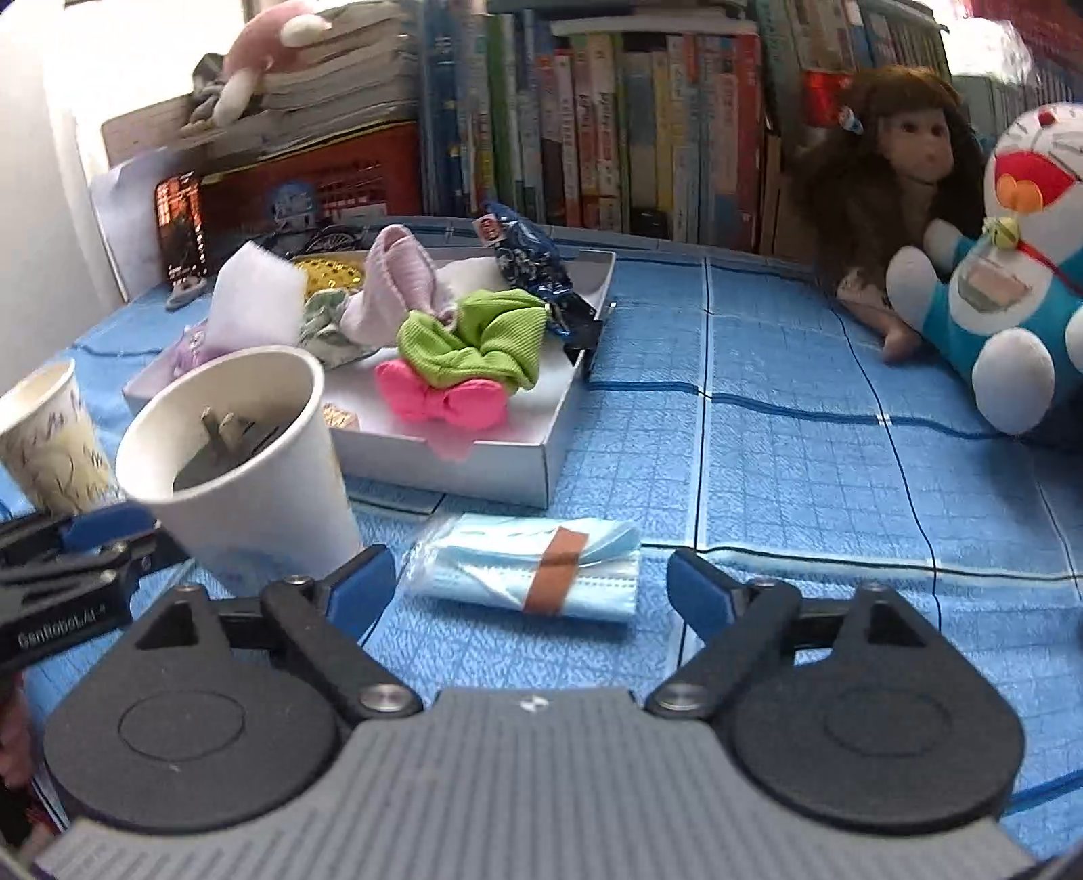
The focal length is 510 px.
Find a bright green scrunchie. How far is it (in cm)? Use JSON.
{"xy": [498, 334], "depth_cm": 24.2}
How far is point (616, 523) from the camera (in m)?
0.182
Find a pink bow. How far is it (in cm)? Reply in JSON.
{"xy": [475, 405], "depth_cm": 22.7}
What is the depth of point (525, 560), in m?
0.176
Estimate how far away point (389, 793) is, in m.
0.039
